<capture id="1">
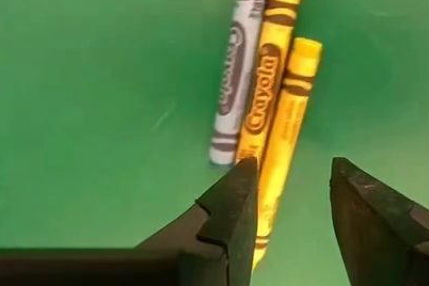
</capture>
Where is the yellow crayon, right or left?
right
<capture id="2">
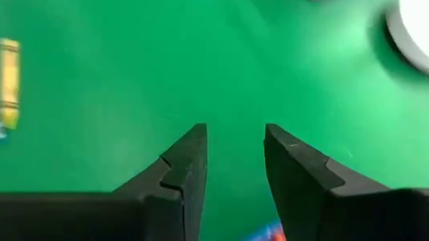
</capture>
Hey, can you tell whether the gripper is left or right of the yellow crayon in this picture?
right
